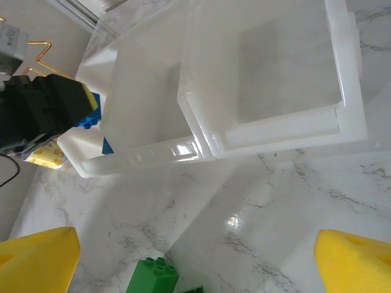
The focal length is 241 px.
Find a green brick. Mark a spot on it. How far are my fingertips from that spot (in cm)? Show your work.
Where the fingertips would meet: pixel (196, 241), depth ≈ 9.3 cm
Green brick: pixel (153, 275), depth ≈ 22.3 cm
Ahead = object depth − fingertip depth = 22.3 − 9.3 = 13.0 cm
Right of the fingertips ≈ -4.0 cm
Down from the fingertips ≈ 8.3 cm
Straight-line distance = √(ahead² + right² + down²) = √(13.0² + (-4.0)² + 8.3²) = 15.9 cm
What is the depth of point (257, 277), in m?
0.197
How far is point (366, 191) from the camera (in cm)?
17.1
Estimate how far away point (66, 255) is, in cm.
8.6
